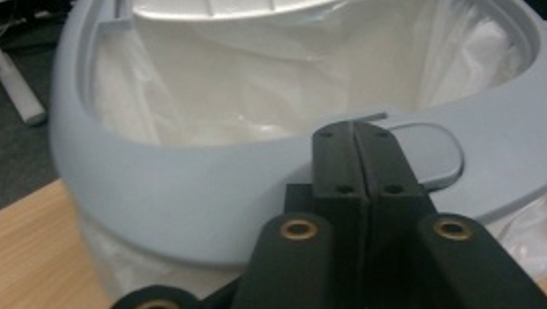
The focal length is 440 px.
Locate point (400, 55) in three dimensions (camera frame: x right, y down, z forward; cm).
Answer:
(7.8, -6.1, 26.3)

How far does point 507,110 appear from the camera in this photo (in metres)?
0.128

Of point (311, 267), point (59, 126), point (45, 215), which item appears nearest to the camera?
point (311, 267)

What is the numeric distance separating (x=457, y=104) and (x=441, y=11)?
0.359ft

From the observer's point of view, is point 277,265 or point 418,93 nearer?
point 277,265

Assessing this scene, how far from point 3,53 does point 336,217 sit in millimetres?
1842

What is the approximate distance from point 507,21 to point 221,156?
13.8cm

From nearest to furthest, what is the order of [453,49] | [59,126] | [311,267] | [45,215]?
[311,267] < [59,126] < [453,49] < [45,215]

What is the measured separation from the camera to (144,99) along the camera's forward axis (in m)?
0.224

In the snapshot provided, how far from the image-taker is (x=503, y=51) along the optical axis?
178 mm

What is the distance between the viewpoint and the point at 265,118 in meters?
0.311

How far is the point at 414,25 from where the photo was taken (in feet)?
0.787

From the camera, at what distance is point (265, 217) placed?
0.360ft

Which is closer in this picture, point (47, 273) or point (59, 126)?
point (59, 126)

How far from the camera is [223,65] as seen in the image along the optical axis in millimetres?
276

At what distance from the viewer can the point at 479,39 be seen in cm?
18.8

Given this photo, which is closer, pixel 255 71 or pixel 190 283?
pixel 190 283

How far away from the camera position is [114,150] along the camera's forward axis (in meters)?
0.128

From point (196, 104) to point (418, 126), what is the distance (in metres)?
0.182

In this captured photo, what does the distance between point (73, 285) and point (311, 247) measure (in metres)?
0.368

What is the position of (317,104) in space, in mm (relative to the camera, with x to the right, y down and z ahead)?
(32, -36, 313)

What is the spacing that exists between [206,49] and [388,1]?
10.8 centimetres

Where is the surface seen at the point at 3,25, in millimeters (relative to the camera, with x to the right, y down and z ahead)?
(-1054, -507, 1786)
